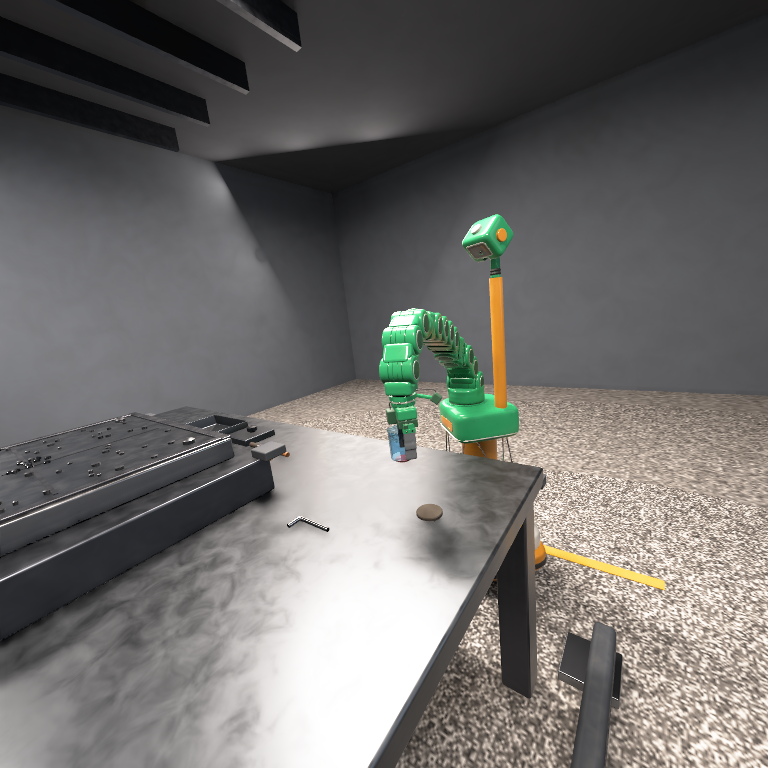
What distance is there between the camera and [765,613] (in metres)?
1.37

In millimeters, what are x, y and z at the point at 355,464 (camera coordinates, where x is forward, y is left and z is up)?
(1263, 104, -295)

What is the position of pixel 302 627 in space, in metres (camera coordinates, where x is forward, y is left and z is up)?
(0.620, 0.147, -0.438)

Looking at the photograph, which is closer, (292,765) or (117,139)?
(292,765)

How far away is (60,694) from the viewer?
0.55 m

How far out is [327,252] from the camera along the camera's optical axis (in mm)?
6406

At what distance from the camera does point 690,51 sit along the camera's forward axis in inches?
134.65

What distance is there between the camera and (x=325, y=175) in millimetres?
5570

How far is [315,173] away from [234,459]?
18.512ft

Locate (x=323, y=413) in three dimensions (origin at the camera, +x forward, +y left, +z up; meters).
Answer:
(4.904, 0.861, -0.420)

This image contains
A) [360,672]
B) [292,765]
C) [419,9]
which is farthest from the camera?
[419,9]

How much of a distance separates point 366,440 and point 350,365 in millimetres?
5607

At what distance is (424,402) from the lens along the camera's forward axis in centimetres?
487.9

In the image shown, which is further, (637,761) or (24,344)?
(24,344)

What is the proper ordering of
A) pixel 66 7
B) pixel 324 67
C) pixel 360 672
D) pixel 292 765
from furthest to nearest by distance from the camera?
pixel 324 67 → pixel 66 7 → pixel 360 672 → pixel 292 765

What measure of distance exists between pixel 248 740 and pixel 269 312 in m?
5.52

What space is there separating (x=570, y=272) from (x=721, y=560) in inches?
146.44

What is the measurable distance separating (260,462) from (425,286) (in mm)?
5124

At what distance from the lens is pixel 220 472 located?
3.386 ft

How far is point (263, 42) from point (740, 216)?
4.75 m

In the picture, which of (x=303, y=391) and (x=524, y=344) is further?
(x=303, y=391)

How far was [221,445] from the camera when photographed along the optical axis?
3.595 feet

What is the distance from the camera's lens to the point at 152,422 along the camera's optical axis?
1434 mm
